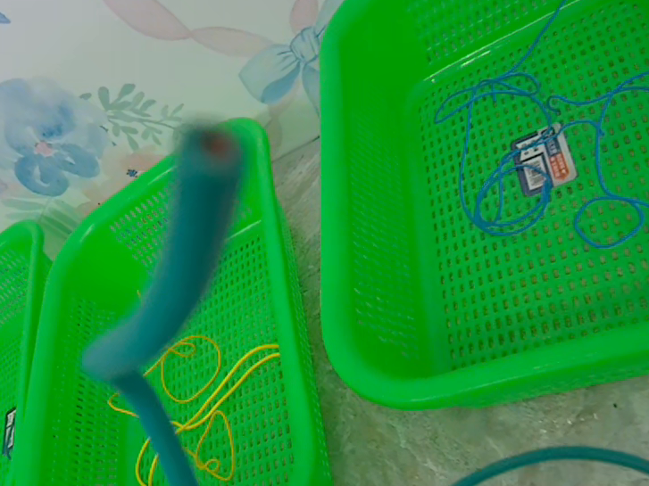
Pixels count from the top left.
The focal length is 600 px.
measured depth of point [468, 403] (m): 0.378
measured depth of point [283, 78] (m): 0.619
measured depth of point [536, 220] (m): 0.455
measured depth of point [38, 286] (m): 0.590
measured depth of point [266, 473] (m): 0.446
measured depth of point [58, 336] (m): 0.535
